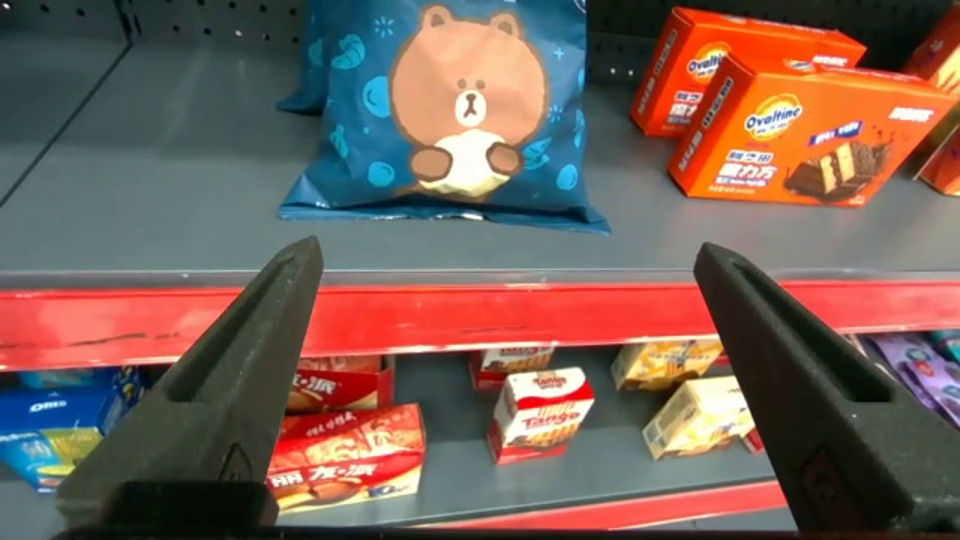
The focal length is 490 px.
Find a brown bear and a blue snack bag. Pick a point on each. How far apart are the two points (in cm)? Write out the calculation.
Brown bear: at (468, 77), depth ≈ 25.9 cm
Blue snack bag: at (455, 125), depth ≈ 26.6 cm
Offset across the image ≈ 2.5 cm
Depth offset = 26.6 - 25.9 = 0.7 cm
Straight-line distance = √(offset across the image² + depth offset²) = √(2.5² + 0.7²) = 2.6 cm
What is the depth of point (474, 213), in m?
0.32
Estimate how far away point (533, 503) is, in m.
0.62
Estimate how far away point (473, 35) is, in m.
0.25
